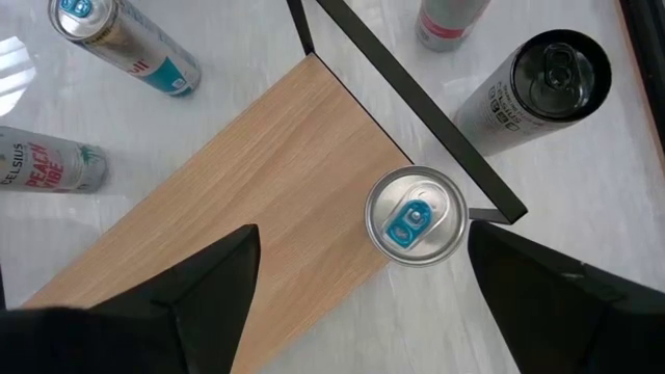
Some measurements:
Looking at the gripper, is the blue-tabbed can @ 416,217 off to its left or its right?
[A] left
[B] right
B
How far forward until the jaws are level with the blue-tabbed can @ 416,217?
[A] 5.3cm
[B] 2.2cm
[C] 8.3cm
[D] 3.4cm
A
